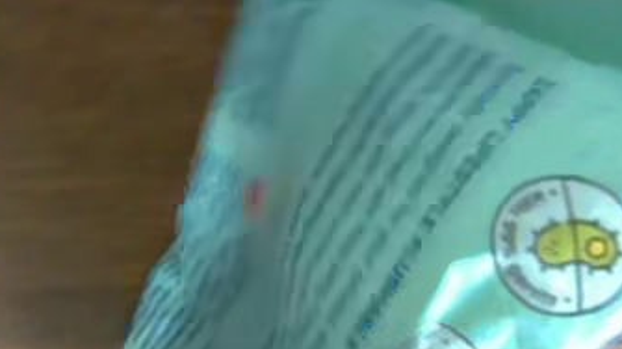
What's the 3D distance the spot at pixel x=298, y=155 to the pale green printed packet at x=429, y=201? I need it in centimetres. 2.2 cm
the depth at the spot at pixel x=160, y=43? I need it in centimetres. 10.5 cm
Please tell me the depth of the pale green printed packet at x=429, y=201 as seen from the camera. I need it in centimetres. 7.4 cm
So how far is the spot at pixel x=359, y=45 from the spot at pixel x=472, y=229? I need it in centimetres. 3.1 cm
